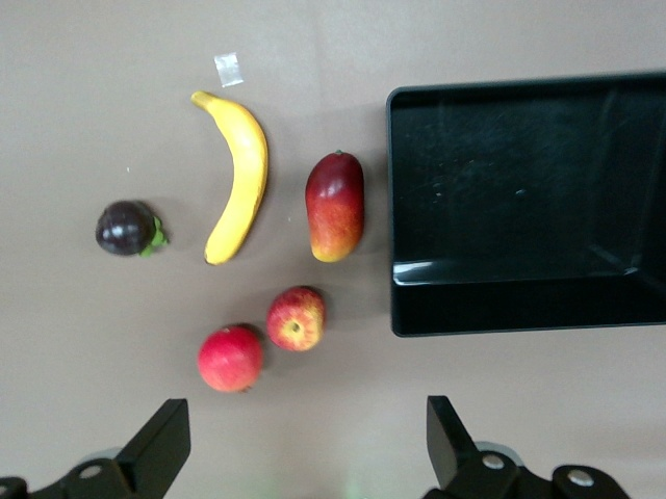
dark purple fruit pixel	(127, 228)
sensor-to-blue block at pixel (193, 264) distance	blue block not visible
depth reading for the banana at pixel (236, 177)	0.424 m
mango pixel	(335, 206)
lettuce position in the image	not in frame
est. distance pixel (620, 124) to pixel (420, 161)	0.217 m
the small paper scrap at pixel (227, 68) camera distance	0.417 m
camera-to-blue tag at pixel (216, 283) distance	no blue tag in this image
